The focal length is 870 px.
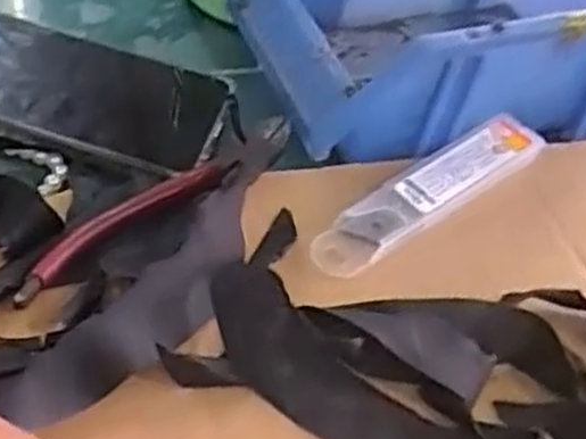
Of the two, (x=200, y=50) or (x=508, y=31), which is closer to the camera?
(x=508, y=31)

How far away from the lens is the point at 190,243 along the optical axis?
1.107 feet

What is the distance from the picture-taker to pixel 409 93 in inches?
15.48

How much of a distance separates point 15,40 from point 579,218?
0.279 meters

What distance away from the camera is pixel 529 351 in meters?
0.348

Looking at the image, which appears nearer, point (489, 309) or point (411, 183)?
point (489, 309)

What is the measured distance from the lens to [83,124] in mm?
392

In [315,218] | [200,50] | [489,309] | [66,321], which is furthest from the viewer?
[200,50]

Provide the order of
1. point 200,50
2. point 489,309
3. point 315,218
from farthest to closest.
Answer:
point 200,50 → point 315,218 → point 489,309

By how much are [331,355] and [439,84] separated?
0.460ft

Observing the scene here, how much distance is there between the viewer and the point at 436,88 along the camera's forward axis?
39.4 centimetres

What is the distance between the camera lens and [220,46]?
475 millimetres

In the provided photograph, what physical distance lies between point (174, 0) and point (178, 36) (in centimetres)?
3.3

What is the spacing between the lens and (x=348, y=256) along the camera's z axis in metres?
0.365

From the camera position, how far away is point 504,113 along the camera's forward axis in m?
0.427

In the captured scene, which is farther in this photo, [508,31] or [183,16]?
[183,16]

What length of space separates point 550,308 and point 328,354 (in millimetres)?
100

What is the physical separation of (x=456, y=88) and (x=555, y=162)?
6.1 cm

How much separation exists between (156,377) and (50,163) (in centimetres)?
12.7

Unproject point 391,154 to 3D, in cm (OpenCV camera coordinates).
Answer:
(4.4, -3.0, 41.5)

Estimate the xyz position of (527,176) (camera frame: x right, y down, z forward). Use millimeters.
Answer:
(100, -19, 408)

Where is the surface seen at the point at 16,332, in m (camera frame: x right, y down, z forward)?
(-0.102, 0.042, 0.312)

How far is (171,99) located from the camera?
1.381 ft
